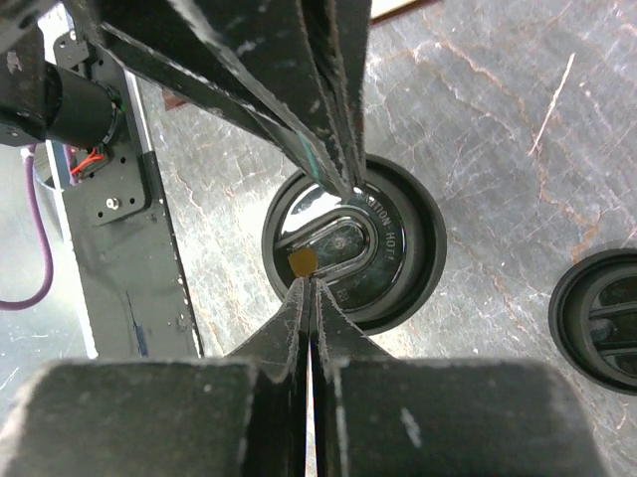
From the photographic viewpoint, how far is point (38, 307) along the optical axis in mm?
406

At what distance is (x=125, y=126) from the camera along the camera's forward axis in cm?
35.9

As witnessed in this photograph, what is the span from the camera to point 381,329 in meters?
0.177

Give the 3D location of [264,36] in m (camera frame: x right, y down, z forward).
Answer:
(-0.008, -0.032, 0.060)

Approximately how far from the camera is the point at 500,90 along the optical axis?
0.266 m

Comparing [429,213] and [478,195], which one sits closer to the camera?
[429,213]

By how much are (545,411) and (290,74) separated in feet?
0.210

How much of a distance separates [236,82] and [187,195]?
273mm

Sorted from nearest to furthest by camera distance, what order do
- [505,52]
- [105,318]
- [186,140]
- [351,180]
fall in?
[351,180], [505,52], [186,140], [105,318]

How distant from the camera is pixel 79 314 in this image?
38.5cm

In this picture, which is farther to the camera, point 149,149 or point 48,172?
point 48,172

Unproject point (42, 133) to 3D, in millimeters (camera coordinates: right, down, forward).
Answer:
(-207, -80, 291)

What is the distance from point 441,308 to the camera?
0.277 metres

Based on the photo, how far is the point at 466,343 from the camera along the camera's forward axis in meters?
0.271

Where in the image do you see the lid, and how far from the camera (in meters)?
(397,248), 0.165 meters

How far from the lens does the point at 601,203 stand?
246 mm

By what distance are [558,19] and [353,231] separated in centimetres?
22.0

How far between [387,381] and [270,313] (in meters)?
0.294
